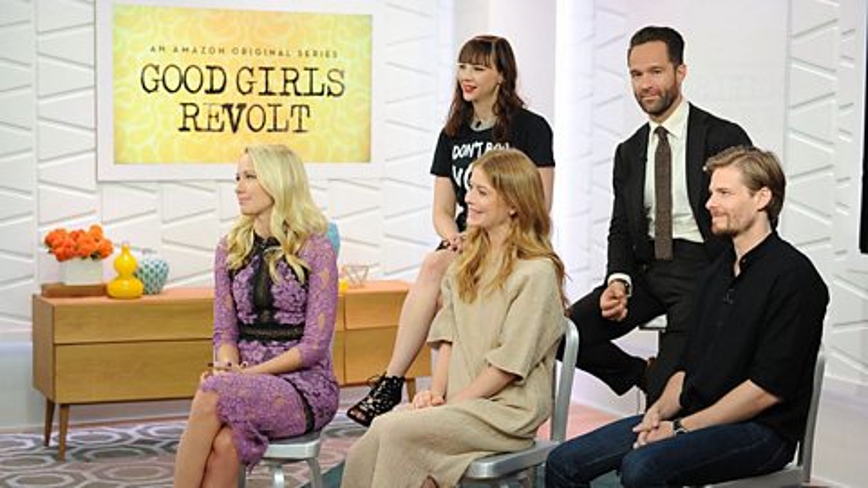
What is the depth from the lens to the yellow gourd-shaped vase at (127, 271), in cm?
650.2
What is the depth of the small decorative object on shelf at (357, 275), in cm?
704.3
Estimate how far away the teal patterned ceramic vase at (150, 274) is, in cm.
664.1
